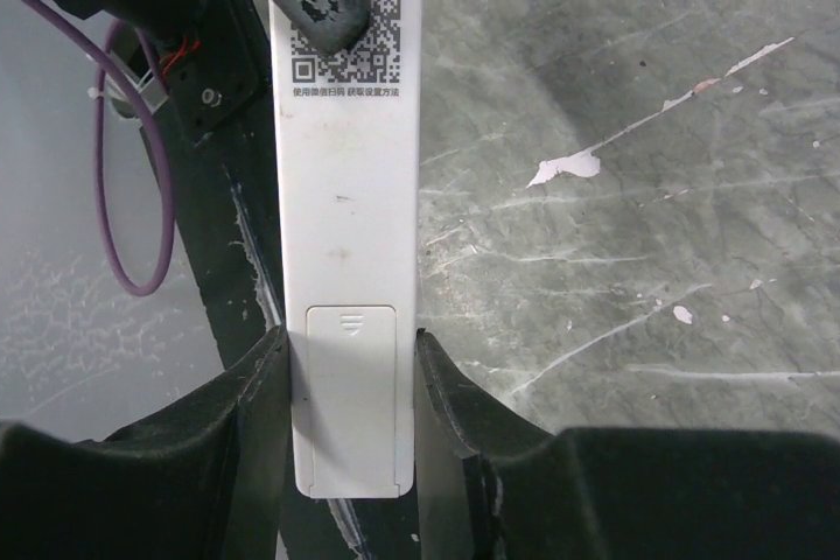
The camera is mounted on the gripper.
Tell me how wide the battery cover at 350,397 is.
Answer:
Around 0.024 metres, I'd say.
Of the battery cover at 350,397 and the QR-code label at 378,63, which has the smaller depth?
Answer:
the QR-code label
